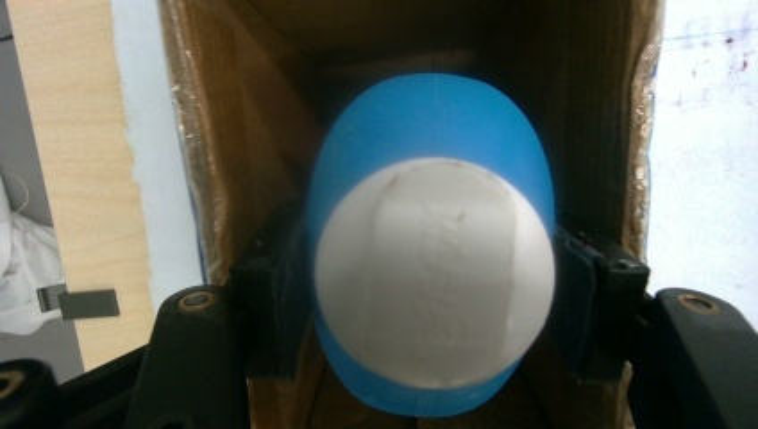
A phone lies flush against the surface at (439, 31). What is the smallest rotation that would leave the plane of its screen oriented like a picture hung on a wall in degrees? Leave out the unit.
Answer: 0
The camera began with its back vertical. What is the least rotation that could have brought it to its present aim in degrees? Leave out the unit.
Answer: 79
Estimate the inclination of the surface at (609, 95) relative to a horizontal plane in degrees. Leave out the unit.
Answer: 84
